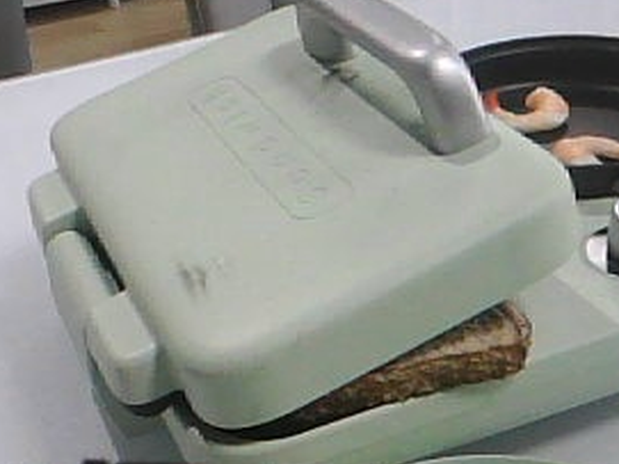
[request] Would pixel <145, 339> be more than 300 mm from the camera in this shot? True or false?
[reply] true
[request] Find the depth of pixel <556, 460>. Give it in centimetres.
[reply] The camera is 46.7 cm from pixel <556, 460>.
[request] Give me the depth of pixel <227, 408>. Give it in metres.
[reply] Roughly 0.394 m.
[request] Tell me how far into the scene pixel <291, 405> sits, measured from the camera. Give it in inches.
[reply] I'd say 15.7 in.
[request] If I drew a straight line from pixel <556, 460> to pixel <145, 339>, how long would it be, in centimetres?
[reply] ~17.9 cm
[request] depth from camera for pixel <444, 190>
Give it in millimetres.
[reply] The camera is 423 mm from pixel <444, 190>.
